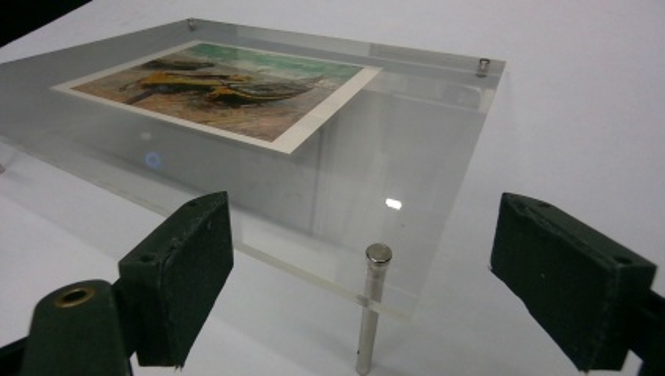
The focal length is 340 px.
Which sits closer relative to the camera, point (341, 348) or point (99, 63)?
point (341, 348)

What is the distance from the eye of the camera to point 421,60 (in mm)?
277

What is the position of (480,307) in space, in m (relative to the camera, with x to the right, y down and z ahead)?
(0.067, 0.054, 0.153)

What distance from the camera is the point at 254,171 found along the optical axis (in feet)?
0.489

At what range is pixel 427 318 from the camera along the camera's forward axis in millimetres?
152

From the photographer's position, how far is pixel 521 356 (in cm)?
13.9

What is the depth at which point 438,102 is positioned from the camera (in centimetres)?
21.2

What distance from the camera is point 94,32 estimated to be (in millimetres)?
408

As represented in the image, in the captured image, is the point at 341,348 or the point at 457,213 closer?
the point at 341,348

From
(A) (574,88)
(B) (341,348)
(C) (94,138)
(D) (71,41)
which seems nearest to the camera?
(B) (341,348)

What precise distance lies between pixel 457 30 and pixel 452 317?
10.46 inches

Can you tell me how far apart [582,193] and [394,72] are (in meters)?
0.142

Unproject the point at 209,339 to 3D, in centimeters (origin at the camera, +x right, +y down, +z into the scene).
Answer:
(-5.6, 7.0, 15.6)

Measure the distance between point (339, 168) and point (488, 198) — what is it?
0.310ft

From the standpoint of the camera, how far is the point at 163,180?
0.140 meters

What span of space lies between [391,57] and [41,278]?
0.278m

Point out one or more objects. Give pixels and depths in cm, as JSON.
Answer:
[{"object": "corner pin", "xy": [375, 306], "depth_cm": 9.9}]

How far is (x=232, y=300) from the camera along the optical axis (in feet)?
0.549
